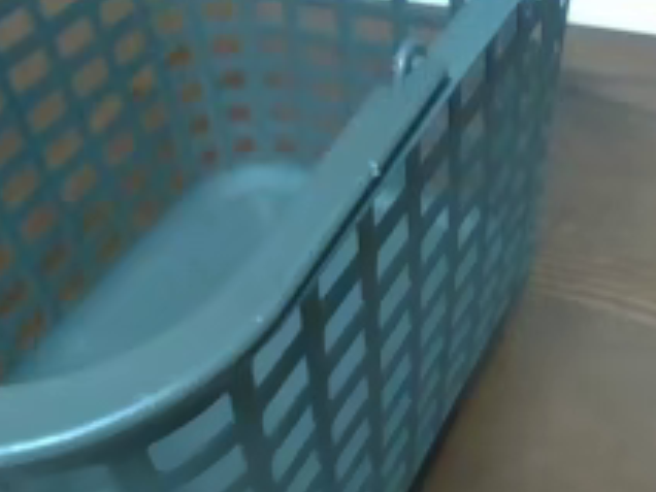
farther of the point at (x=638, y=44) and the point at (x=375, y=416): the point at (x=638, y=44)
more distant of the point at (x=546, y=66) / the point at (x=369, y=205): the point at (x=546, y=66)
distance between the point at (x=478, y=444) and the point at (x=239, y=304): 13.0 inches
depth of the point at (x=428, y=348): 16.0 inches
